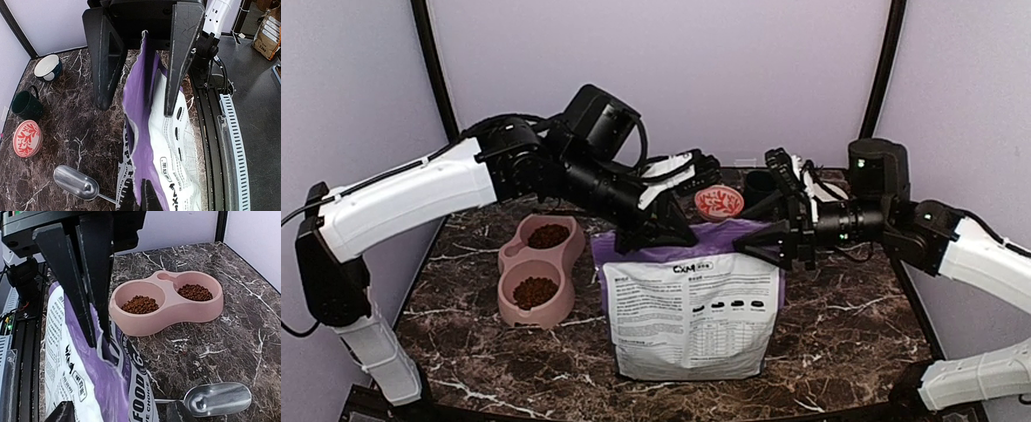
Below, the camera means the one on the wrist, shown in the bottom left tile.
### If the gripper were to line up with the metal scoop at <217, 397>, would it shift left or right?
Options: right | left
right

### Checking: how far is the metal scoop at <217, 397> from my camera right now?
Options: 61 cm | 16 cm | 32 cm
32 cm

